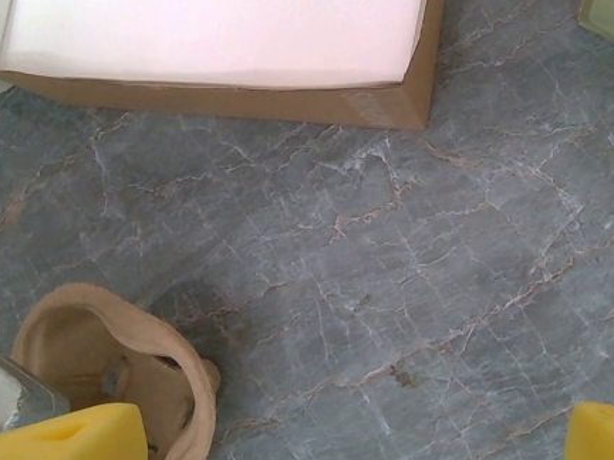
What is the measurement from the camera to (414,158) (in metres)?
0.250

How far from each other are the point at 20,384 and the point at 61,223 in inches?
6.28

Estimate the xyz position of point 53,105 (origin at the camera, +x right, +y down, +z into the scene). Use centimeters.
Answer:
(-14.3, -7.1, 32.4)

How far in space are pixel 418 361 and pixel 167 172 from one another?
15.8 cm

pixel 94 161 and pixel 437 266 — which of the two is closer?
pixel 437 266

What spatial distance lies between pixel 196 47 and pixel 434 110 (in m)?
0.107

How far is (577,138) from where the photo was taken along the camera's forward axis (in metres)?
0.226

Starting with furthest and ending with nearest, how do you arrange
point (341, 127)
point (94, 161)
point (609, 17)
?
point (94, 161)
point (341, 127)
point (609, 17)

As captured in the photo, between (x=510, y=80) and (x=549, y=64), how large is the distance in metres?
0.017

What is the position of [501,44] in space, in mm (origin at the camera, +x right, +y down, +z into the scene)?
(87, -83, 240)

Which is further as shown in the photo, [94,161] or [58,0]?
[94,161]

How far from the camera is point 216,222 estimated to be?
0.282m

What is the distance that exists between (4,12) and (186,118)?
9.6 centimetres

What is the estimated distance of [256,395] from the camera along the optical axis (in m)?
0.267

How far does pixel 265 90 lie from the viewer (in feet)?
0.737

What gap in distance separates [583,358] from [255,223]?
0.159m

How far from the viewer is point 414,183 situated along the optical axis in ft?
0.816

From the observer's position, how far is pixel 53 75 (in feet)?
0.850

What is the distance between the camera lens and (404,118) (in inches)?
9.24

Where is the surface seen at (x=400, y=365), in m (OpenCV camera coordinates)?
(0.041, 0.060, 0.244)

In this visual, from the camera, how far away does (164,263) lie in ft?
0.952

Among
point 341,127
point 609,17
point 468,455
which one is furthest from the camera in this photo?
point 341,127

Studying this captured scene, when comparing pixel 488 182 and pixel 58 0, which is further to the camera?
pixel 58 0
